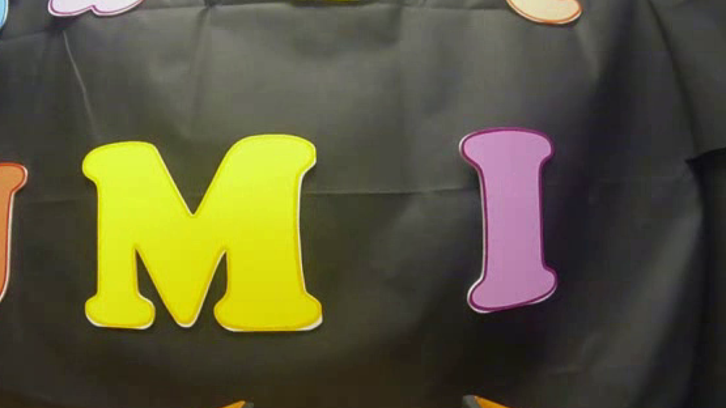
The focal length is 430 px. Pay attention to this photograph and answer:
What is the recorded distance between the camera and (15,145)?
1.681 feet

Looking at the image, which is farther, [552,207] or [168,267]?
[552,207]

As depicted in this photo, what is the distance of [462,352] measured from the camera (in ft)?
1.831

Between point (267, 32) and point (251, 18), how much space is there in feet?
0.154

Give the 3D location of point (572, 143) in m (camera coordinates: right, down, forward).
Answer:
(0.345, -0.116, 0.622)

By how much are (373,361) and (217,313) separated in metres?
0.226

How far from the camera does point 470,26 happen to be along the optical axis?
0.669 metres

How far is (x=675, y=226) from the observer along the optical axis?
616mm

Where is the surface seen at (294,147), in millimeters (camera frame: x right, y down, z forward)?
(-94, -90, 571)

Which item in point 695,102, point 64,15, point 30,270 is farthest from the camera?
point 695,102

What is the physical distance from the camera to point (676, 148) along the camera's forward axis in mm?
648

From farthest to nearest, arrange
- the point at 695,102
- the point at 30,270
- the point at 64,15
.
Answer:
the point at 695,102
the point at 64,15
the point at 30,270

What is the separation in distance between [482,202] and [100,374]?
646 mm

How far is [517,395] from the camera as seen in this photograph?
1.870 feet

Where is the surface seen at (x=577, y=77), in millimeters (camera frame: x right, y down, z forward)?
(388, -263, 655)

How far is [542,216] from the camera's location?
58.6 centimetres

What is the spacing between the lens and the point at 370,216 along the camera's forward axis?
56.2cm

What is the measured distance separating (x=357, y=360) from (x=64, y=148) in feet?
1.900

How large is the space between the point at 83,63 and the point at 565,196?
0.837 metres

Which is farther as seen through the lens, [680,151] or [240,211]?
[680,151]

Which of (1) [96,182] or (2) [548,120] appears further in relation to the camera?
(2) [548,120]

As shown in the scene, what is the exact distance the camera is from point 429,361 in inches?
21.72

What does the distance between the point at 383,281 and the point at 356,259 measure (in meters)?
0.050
